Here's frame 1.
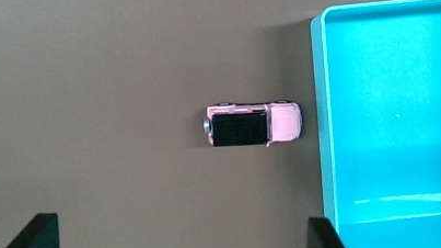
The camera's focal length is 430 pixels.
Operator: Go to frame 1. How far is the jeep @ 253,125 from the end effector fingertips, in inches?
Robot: 15.3 in
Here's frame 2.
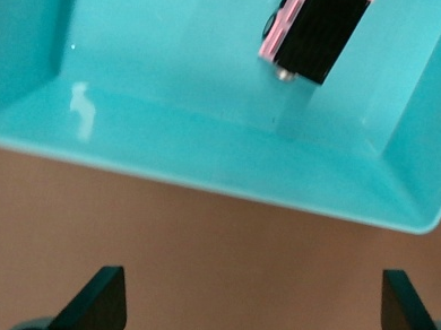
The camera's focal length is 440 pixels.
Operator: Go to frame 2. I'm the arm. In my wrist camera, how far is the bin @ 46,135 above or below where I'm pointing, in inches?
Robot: up 1.4 in
